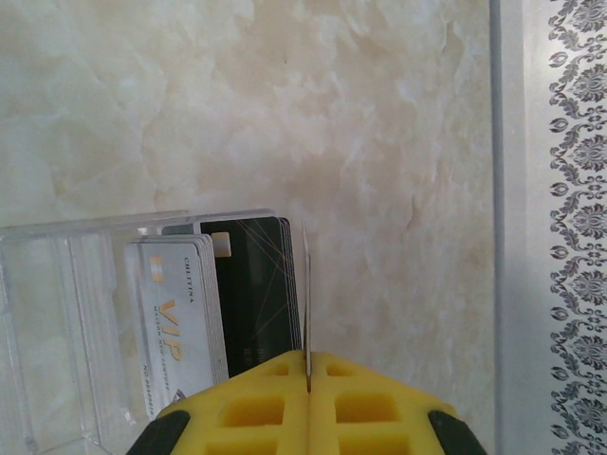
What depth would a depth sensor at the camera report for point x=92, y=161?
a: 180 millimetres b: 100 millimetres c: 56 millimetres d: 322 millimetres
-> a: 180 millimetres
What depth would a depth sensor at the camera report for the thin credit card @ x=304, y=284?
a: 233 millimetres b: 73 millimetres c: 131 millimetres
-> a: 233 millimetres
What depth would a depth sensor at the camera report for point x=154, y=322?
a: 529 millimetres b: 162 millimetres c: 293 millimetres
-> b: 162 millimetres
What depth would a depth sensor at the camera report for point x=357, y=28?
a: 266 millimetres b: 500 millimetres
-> a: 266 millimetres
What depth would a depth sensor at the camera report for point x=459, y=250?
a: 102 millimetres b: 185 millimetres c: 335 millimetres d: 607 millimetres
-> c: 335 millimetres
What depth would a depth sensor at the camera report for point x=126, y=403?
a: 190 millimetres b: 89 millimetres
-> a: 190 millimetres
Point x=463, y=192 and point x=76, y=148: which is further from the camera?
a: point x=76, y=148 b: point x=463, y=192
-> b: point x=463, y=192
